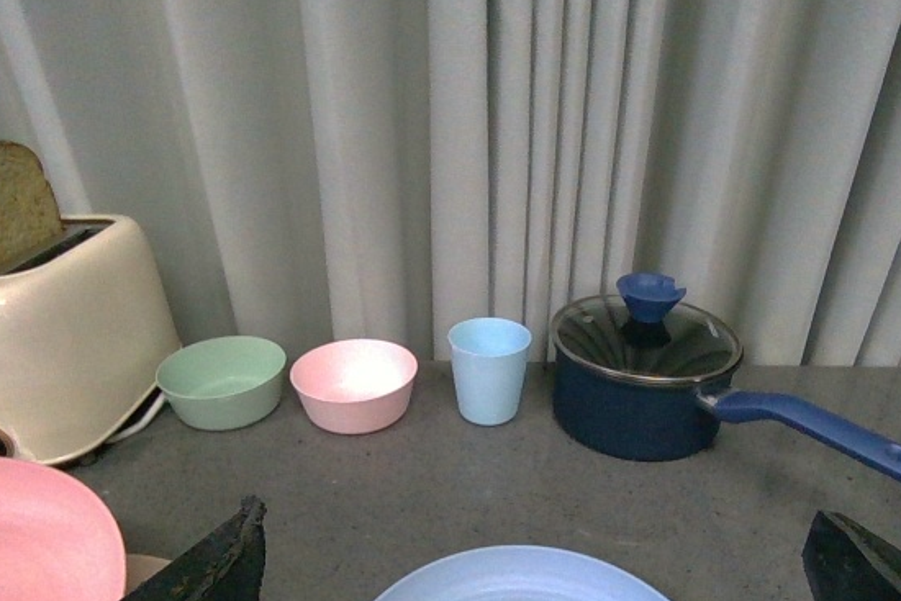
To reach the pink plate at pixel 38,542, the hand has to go left.
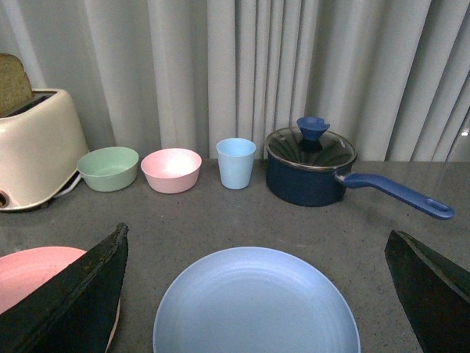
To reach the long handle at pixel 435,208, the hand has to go right.
